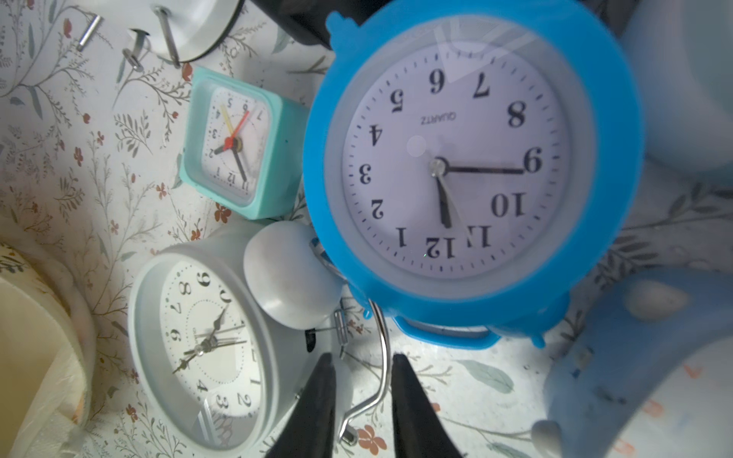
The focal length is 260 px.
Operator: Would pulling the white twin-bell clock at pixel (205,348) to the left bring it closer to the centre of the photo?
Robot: No
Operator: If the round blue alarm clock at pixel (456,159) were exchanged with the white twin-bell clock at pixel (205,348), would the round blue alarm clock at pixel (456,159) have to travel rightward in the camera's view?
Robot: No
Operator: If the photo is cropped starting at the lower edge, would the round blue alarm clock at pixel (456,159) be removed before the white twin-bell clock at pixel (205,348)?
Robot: No
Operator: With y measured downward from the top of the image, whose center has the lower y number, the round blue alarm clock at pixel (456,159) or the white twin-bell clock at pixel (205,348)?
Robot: The round blue alarm clock
